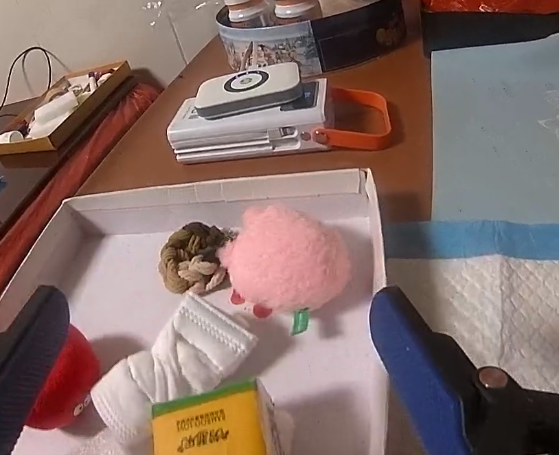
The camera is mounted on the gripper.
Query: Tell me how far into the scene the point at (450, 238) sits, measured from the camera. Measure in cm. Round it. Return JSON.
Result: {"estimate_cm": 27}
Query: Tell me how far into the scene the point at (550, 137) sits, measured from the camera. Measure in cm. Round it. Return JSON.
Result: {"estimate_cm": 31}
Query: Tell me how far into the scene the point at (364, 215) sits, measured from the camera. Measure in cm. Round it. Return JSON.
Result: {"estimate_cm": 29}
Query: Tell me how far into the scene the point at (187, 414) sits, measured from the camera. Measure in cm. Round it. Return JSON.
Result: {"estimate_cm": 17}
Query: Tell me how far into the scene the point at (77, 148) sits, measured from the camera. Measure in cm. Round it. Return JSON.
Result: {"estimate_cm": 66}
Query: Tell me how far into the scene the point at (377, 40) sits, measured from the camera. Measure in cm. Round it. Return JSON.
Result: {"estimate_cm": 46}
